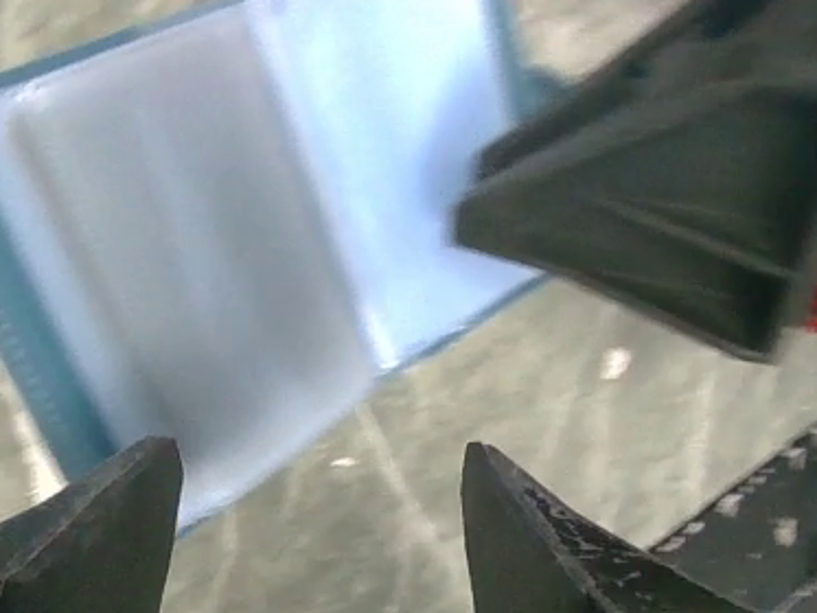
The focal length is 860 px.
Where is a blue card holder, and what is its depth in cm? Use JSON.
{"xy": [187, 211], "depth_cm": 19.3}
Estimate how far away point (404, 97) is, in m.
0.223
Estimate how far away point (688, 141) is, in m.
0.171
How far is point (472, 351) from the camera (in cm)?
25.0
